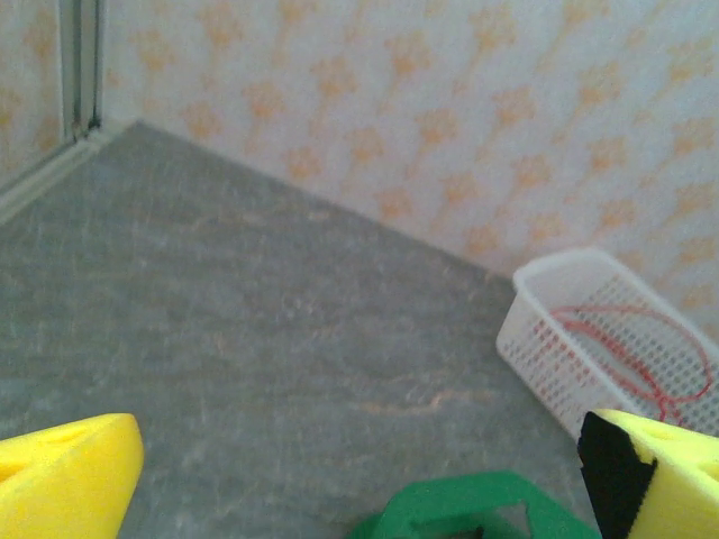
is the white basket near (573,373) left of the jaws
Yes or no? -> no
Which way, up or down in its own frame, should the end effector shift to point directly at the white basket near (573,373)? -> down
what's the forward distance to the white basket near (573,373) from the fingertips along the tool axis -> 0.293 m
